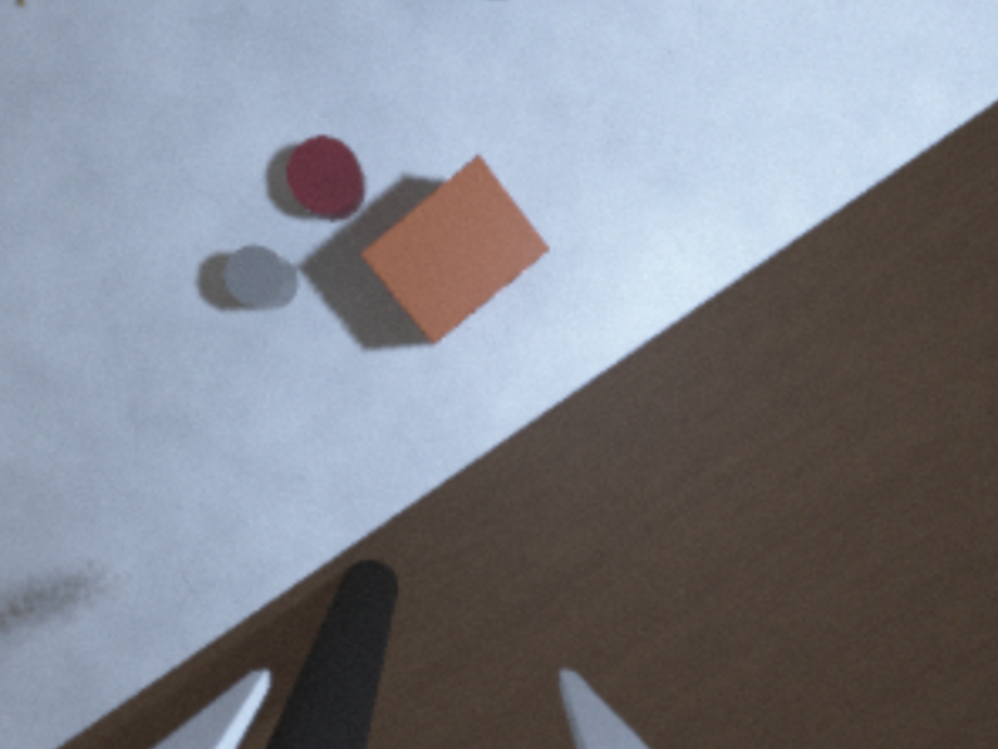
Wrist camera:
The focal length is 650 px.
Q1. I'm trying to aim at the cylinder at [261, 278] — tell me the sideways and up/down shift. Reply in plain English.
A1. Move 3.4 inches to the left and 3.9 inches up.

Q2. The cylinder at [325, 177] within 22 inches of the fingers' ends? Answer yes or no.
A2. Yes

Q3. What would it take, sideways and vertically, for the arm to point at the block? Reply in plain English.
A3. You'd go 0.3 inches to the right and 4.3 inches up.

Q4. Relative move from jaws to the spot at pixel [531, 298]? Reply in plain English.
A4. Move 1.8 inches to the right, 3.7 inches up and 8.9 inches forward.

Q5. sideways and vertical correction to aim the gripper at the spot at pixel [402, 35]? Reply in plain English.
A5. The move is 0.8 inches to the left and 8.6 inches up.

